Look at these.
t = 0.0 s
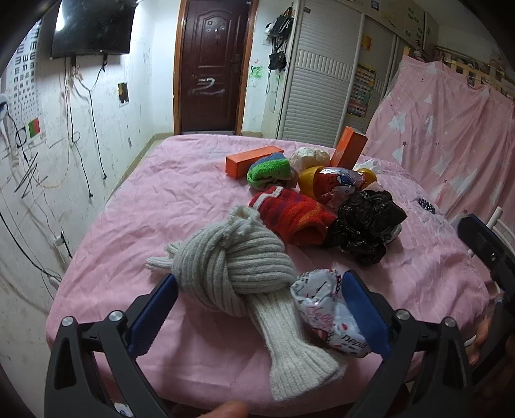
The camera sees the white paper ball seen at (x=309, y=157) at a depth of 238 millimetres.
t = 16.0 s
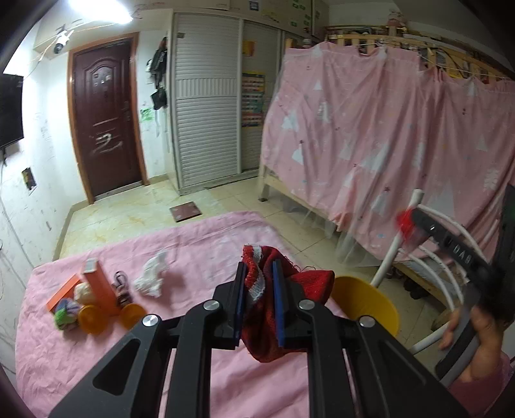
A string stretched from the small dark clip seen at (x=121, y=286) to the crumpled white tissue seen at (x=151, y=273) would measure 59 millimetres.
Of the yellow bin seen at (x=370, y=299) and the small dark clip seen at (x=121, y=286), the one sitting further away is the yellow bin.
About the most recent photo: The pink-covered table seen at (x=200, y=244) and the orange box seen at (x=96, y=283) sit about 198 millimetres from each other.
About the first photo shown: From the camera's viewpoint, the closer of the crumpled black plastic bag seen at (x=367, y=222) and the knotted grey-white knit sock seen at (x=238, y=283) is the knotted grey-white knit sock.
